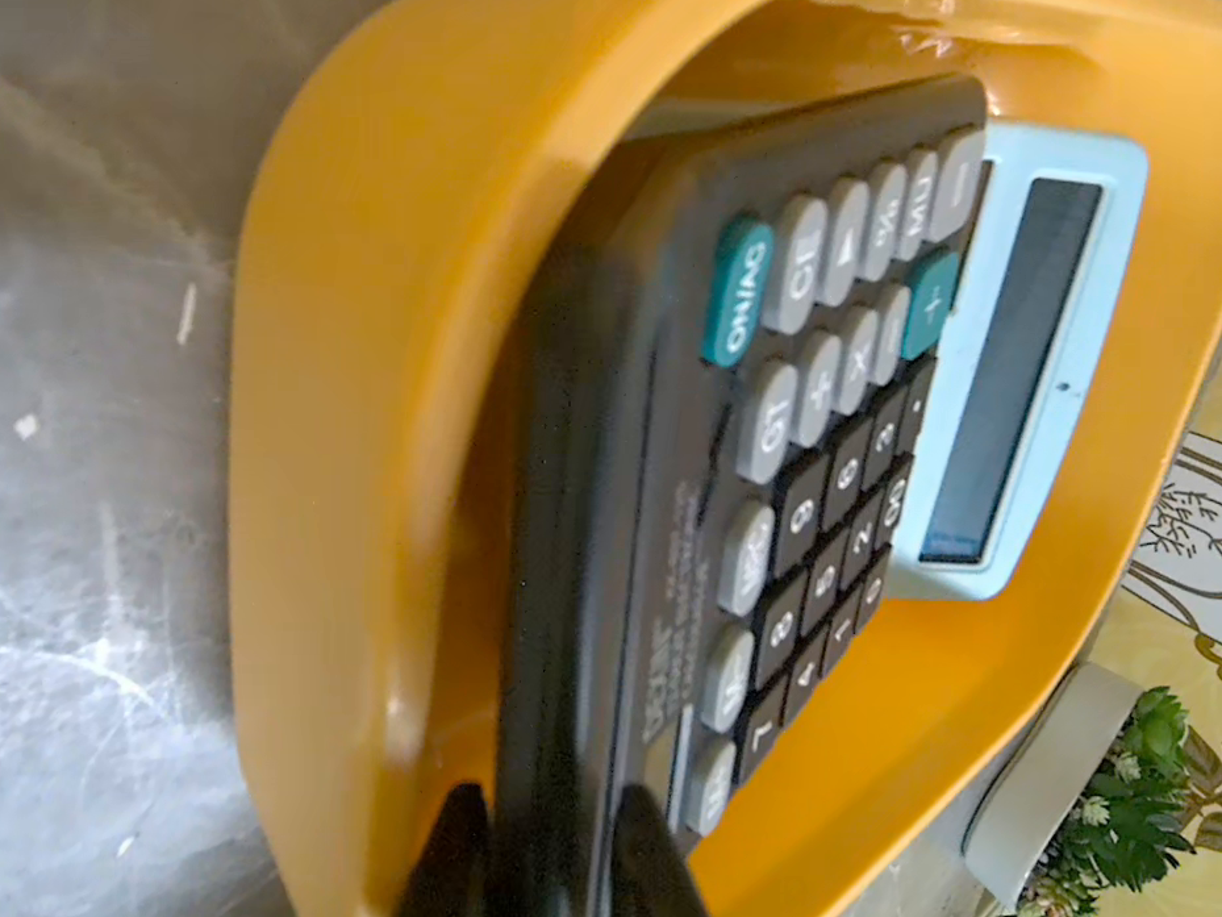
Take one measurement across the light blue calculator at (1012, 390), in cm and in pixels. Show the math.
Actual size ≈ 11.6 cm
Edge pixels: (966, 598), (1070, 132)
Apparent size = sqrt((1070 - 966)^2 + (598 - 132)^2) = 477 px
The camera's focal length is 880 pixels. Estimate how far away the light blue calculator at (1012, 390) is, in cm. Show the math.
Depth = focal length * actual size / apparent size = 880 * 11.6 / 477 = 21.4 cm
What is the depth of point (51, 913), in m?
0.137
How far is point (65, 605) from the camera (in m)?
0.121
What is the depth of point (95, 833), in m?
0.137
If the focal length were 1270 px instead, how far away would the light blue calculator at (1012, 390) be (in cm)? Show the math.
Depth = focal length * actual size / apparent size = 1270 * 11.6 / 477 = 30.9 cm
